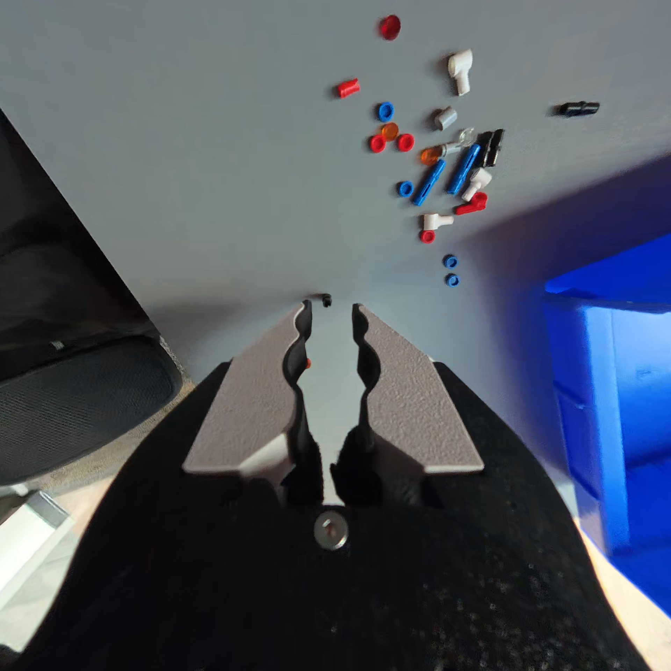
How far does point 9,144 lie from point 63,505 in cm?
172.3

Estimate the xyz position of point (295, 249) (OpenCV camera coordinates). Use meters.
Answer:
(-0.024, -0.051, 0.168)

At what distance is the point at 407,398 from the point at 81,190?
20.1cm

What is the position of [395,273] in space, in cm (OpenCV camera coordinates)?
(3.7, -3.8, 17.4)

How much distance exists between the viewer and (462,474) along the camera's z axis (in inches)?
2.46

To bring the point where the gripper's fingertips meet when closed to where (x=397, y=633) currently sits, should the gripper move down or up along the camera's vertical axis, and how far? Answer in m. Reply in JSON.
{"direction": "down", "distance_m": 0.056}

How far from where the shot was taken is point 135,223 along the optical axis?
0.161 m

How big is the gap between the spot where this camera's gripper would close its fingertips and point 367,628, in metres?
0.126

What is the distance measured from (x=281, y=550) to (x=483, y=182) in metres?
0.179

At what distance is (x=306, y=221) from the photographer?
0.532 feet

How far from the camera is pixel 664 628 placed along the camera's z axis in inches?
32.55

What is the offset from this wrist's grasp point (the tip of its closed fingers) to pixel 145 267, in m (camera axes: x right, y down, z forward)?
(-0.114, -0.026, 0.018)

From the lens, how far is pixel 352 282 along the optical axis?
17.6cm

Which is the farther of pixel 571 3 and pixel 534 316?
pixel 534 316

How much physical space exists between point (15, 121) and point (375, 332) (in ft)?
0.687

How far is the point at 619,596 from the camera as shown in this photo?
11.87 inches

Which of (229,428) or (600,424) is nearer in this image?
(229,428)

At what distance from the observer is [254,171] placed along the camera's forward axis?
0.153 m

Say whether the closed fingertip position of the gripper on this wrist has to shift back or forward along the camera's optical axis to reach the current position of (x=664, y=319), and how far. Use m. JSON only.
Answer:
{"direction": "forward", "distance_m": 0.031}

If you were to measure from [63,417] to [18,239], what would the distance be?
0.152 m

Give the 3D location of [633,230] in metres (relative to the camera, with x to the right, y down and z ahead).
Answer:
(0.176, -0.062, 0.166)

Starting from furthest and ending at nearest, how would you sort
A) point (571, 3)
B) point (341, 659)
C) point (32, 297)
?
point (32, 297) → point (571, 3) → point (341, 659)

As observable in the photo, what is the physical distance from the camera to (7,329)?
0.254 meters

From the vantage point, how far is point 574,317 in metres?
0.135

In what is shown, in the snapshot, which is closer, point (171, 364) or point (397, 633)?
point (397, 633)

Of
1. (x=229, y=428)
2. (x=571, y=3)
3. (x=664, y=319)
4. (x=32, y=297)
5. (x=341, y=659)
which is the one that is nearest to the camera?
(x=341, y=659)

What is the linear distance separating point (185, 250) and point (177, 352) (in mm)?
68
